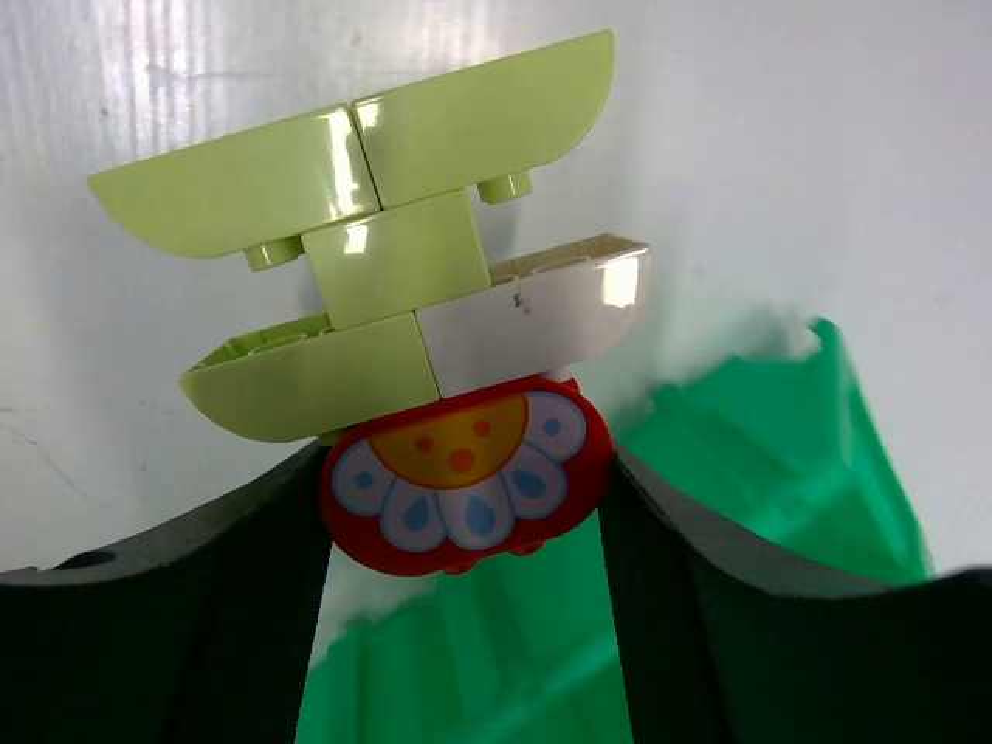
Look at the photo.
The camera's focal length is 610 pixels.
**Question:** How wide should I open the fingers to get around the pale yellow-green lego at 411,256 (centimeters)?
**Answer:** I'd say 1.8 cm.

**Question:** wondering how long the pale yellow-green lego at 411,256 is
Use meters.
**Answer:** That's around 0.030 m.

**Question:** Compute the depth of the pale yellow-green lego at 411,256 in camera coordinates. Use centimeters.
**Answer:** 10.9 cm or so.

